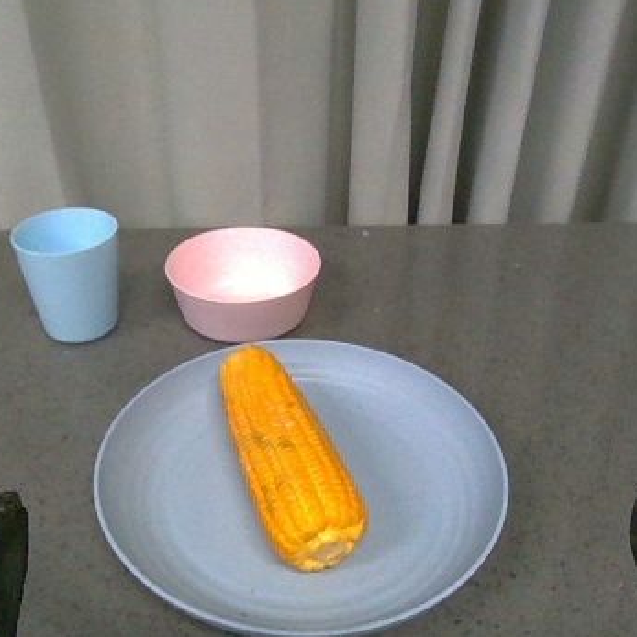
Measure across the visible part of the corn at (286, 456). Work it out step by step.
True span ≈ 4.7 cm
Edge pixels: (247, 477), (327, 436)
Span in the image = √((327 − 247)² + (477 − 436)²) = 90 px
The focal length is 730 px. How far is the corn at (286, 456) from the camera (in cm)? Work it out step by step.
Distance from the camera = focal length × true span ÷ span in the image = 730 × 4.7 ÷ 90 = 38.1 cm
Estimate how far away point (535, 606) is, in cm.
35.4
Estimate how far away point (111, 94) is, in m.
0.678
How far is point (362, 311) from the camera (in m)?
0.586
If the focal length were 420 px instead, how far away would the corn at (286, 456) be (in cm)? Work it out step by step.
Distance from the camera = focal length × true span ÷ span in the image = 420 × 4.7 ÷ 90 = 21.9 cm
